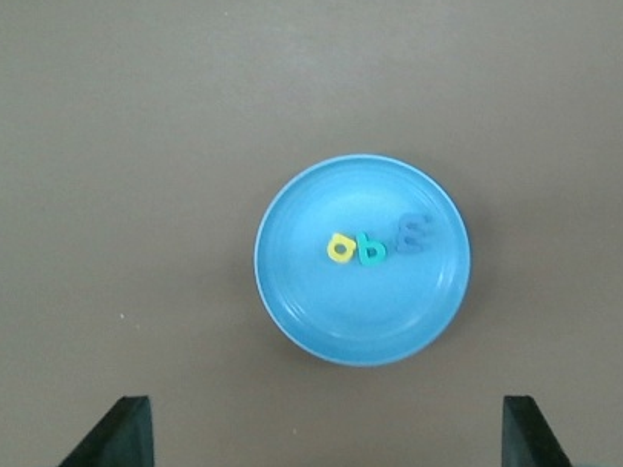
After a 70 centimeters push forward along its pointing axis, is the end effector still shy of the blue plate at x=364, y=251? Answer in JSON. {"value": false}
Which side of the fingers is the blue plate at x=364, y=251 on, and how far over? In centimeters, please. Answer in JSON. Use signs: + is right. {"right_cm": 0.7}
